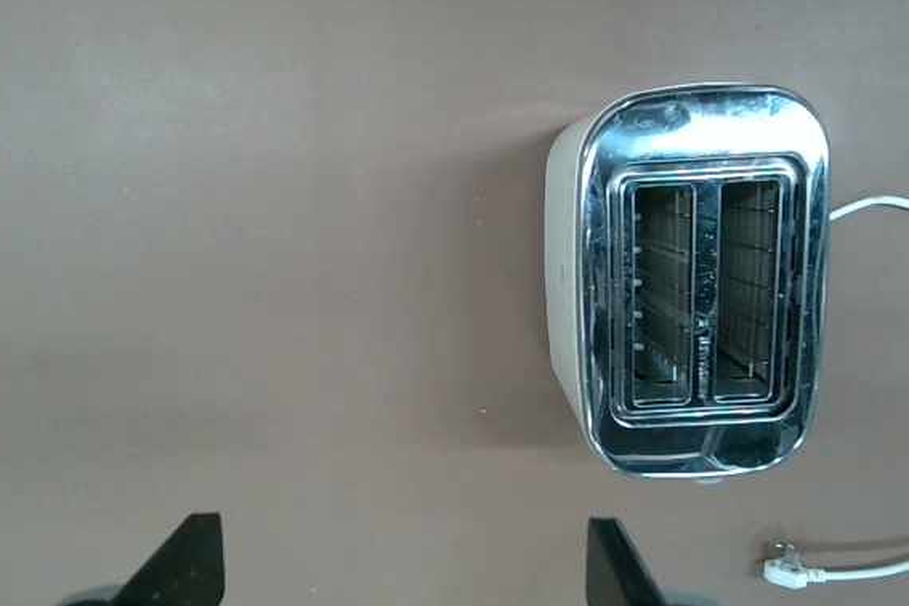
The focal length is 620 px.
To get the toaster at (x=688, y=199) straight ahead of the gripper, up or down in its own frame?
For pointing at the toaster at (x=688, y=199), the required vertical shift in the end effector's frame is up.

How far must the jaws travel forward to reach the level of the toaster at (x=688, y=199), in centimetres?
The axial distance from the jaws to the toaster at (x=688, y=199) is 22.2 centimetres.

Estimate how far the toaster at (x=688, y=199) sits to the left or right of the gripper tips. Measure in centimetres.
Measured left/right from the fingertips, the toaster at (x=688, y=199) sits 15.6 centimetres to the right.

